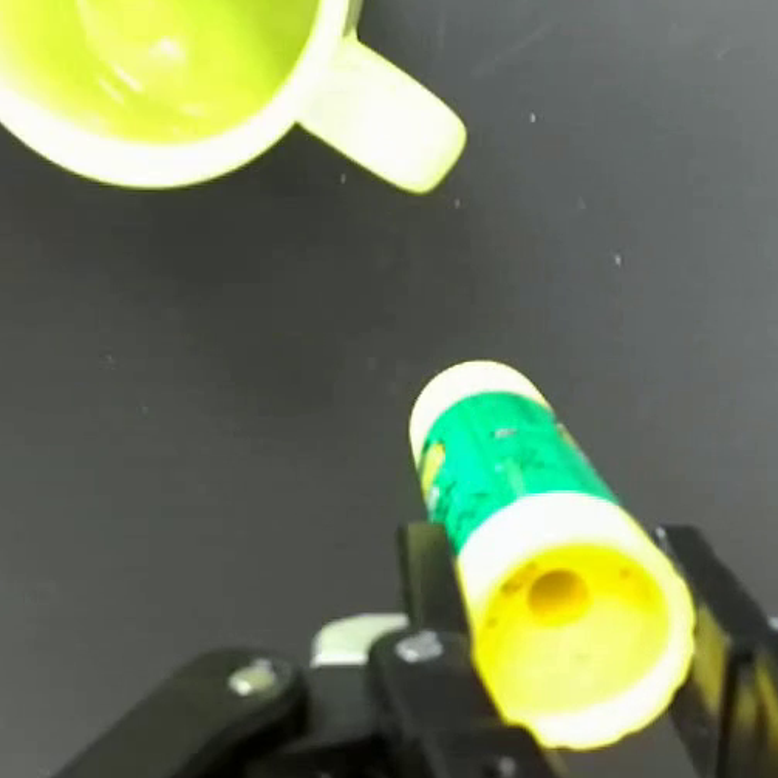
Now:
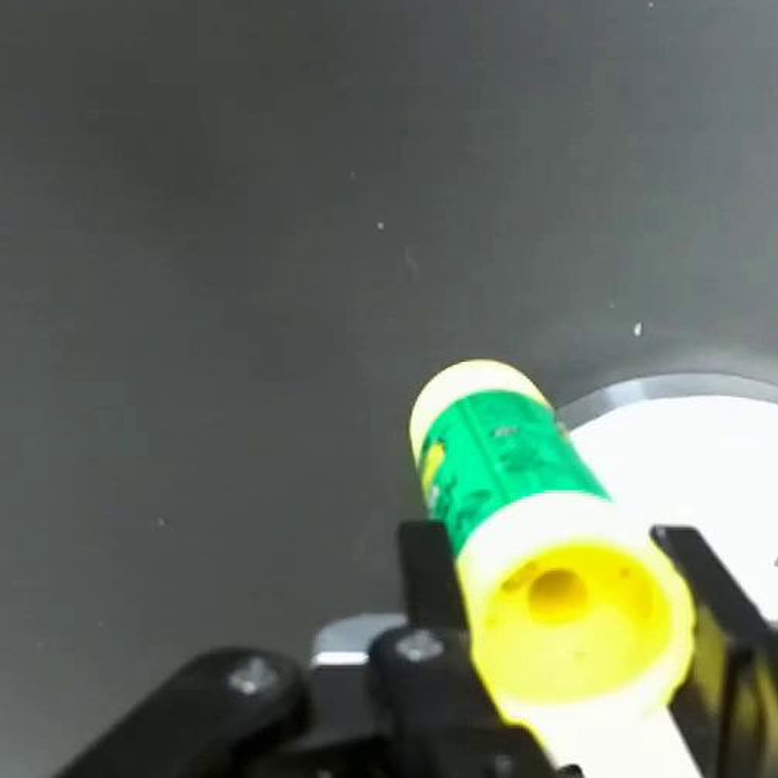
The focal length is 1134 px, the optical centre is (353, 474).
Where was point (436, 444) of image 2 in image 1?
moved
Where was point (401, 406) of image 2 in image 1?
out of view
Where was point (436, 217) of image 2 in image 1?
hidden
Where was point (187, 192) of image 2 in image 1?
hidden
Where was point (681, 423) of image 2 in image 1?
out of view
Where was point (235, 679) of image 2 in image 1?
on the gripper
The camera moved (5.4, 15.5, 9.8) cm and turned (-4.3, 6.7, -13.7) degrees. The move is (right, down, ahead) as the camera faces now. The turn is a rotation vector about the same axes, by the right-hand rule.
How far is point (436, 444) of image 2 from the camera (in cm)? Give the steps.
In image 1: it moved, so can't triangulate
Depth: about 20.0 cm
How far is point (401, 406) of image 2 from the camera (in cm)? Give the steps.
In image 1: out of view, so can't triangulate
Depth: about 34.6 cm
